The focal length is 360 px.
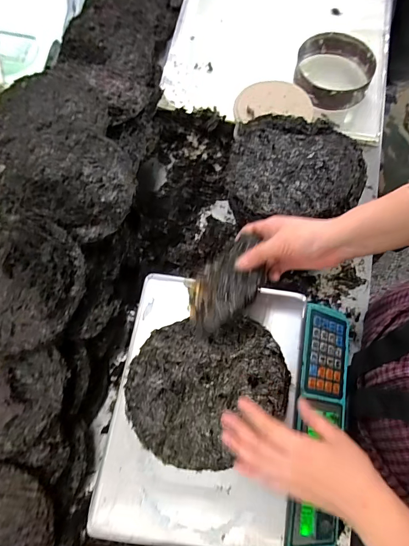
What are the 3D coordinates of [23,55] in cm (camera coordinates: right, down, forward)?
(-38.9, -47.3, 86.1)

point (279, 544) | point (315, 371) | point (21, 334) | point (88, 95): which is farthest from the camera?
point (88, 95)

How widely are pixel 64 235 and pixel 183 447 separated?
0.353 meters

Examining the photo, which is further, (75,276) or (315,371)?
(75,276)

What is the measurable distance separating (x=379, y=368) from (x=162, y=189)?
55.4cm

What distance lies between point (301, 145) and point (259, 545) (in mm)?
550

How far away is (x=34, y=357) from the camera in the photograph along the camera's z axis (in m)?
0.552

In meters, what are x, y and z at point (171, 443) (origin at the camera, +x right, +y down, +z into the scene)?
(-0.038, 0.208, 0.427)

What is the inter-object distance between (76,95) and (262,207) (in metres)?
0.388

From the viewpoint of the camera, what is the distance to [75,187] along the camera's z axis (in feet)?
1.904

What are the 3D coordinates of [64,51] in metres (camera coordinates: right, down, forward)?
(-0.300, -0.480, 0.850)

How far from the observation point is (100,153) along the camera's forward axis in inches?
24.22

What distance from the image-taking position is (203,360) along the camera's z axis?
45.3 centimetres

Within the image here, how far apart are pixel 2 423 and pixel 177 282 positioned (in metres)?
0.315

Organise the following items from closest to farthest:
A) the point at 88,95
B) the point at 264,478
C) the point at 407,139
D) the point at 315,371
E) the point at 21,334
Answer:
the point at 264,478
the point at 315,371
the point at 21,334
the point at 88,95
the point at 407,139

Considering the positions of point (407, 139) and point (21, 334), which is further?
point (407, 139)

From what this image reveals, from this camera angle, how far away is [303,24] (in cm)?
103.9

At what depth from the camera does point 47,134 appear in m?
0.618

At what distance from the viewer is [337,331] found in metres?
0.529

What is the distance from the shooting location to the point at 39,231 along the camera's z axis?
55.2 cm

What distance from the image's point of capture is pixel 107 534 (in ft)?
1.332

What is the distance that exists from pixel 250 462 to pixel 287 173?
0.408 metres

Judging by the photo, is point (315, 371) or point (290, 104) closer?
point (315, 371)
